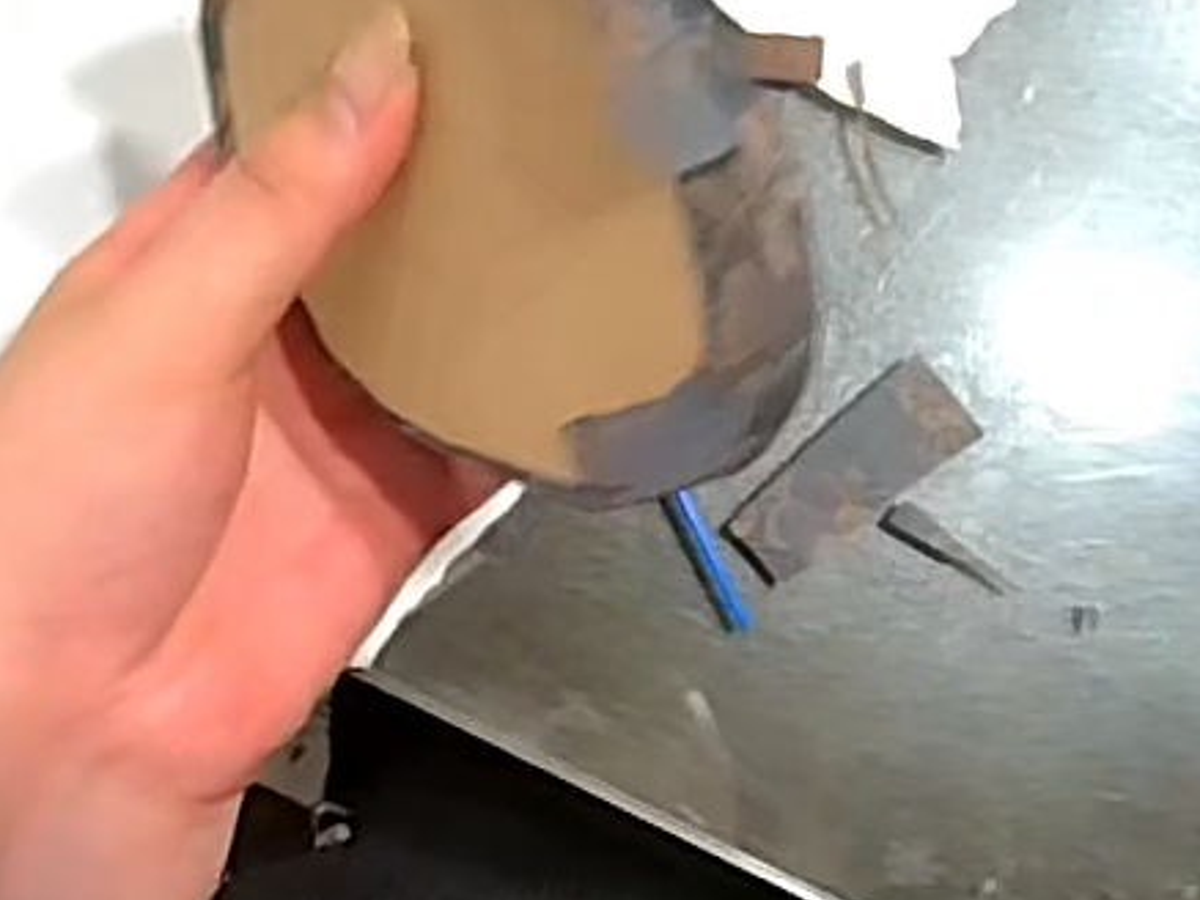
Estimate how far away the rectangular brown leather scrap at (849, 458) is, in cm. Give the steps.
Opposite edges: (748, 567), (952, 390)
Actual size ≈ 6.2 cm
Size in the image = √((952 - 748)² + (567 - 390)²) = 270 px
Focal length ≈ 1650 px
Distance = focal length · actual size / size in the image = 1650 · 6.2 / 270 = 37.9 cm
